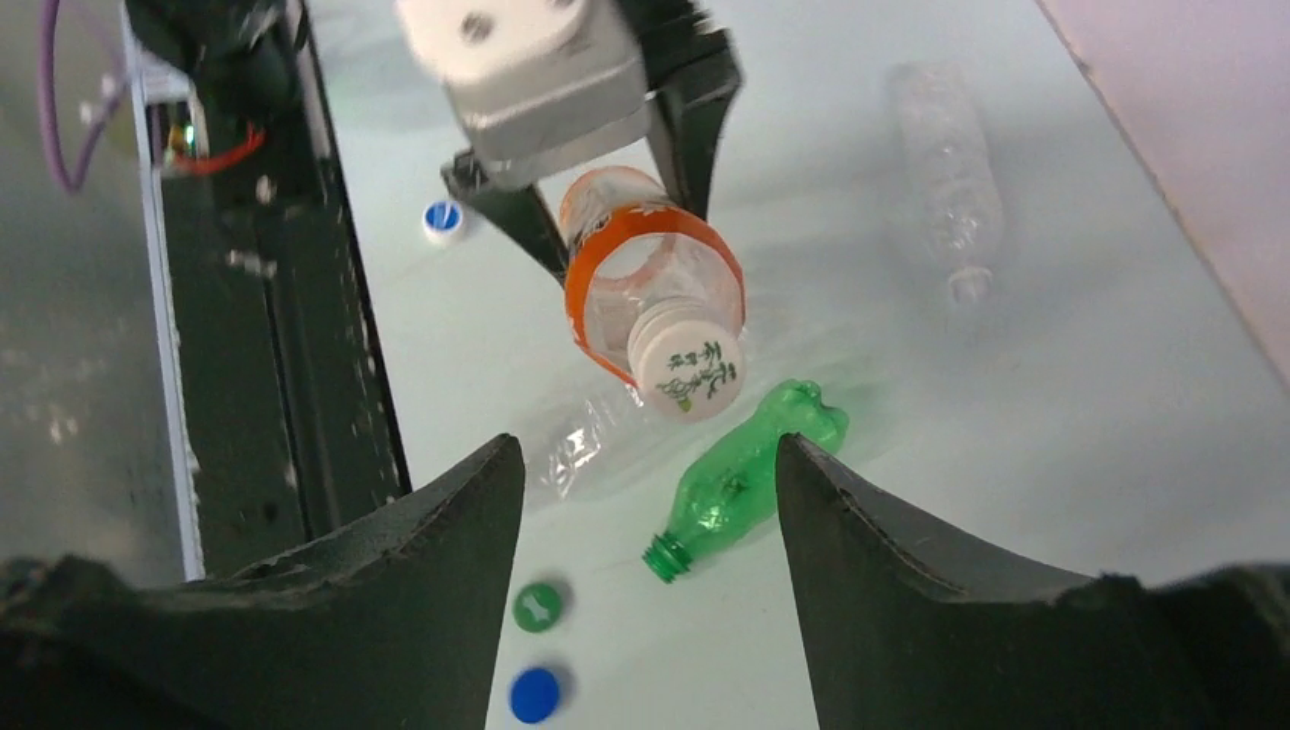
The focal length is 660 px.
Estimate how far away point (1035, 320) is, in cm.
54.4
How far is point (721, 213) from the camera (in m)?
0.532
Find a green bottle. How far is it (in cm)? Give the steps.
Pixel: (723, 502)
Edges: (649, 567), (822, 404)
Apparent size = sqrt((822 - 649)^2 + (567 - 404)^2) = 238 px
Physical size: about 15.2 cm
Depth = focal length * physical size / apparent size = 660 * 15.2 / 238 = 42.2 cm
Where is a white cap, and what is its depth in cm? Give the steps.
Pixel: (683, 349)
Edges: (639, 319), (728, 403)
Apparent size = sqrt((728 - 639)^2 + (403 - 319)^2) = 122 px
Physical size: about 3.3 cm
Depth = focal length * physical size / apparent size = 660 * 3.3 / 122 = 17.9 cm
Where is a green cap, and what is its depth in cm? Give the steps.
Pixel: (539, 604)
Edges: (537, 583), (537, 631)
Apparent size = 631 - 583 = 48 px
Physical size: about 2.9 cm
Depth = focal length * physical size / apparent size = 660 * 2.9 / 48 = 39.9 cm
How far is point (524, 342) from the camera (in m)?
0.470
